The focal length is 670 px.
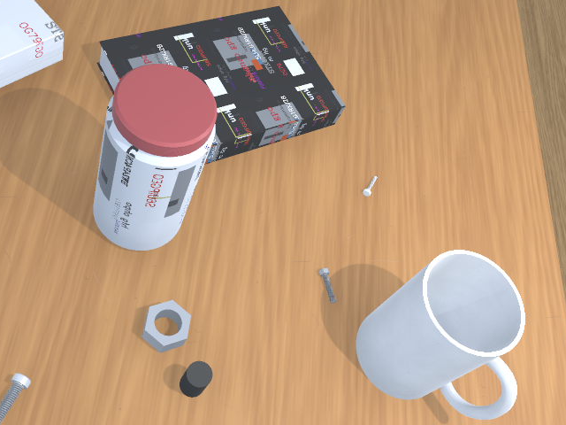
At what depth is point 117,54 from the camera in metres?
0.59

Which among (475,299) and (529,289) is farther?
(529,289)

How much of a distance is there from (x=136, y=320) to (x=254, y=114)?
214 millimetres

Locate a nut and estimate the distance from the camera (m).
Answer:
(172, 313), 0.506 m

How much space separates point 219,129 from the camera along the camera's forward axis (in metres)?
0.58

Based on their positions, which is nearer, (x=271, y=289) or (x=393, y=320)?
(x=393, y=320)

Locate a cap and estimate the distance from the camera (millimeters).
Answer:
[195,379], 469 millimeters

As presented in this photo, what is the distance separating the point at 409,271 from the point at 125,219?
0.868 ft

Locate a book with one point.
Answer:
(240, 75)

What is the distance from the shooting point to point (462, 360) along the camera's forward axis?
0.46 meters

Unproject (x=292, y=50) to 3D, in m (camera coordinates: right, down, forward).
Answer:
(0.009, -0.159, 0.657)

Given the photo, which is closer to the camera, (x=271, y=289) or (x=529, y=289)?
(x=271, y=289)

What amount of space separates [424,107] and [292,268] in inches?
10.26

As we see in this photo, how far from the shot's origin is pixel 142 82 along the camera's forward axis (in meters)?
0.43

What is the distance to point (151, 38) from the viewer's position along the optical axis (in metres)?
0.61

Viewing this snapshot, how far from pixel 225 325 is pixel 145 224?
104mm

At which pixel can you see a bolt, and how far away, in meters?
[327,283], 0.568 meters

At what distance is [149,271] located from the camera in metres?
0.53

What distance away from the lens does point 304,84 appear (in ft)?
2.10

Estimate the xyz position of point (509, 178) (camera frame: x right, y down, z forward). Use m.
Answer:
(0.236, -0.035, 0.705)

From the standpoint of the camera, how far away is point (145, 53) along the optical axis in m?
0.60
